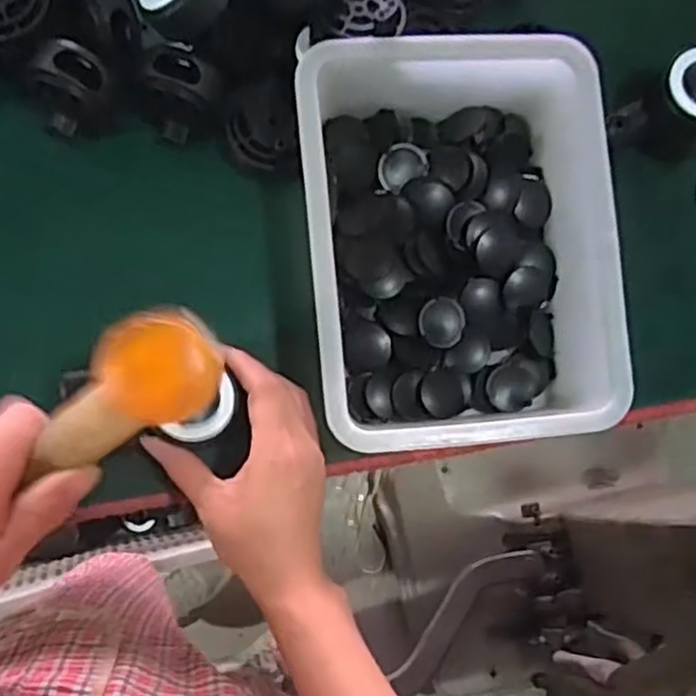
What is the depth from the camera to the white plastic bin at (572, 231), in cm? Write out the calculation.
Opposite edges: (460, 34), (458, 448)
Actual span parallel to the image plane ≈ 25.6 cm
Span in pixels = √((460 - 458)² + (448 - 34)²) = 414 px
Focal length ≈ 740 px
Depth = focal length · actual span / span in pixels = 740 · 25.6 / 414 = 45.8 cm
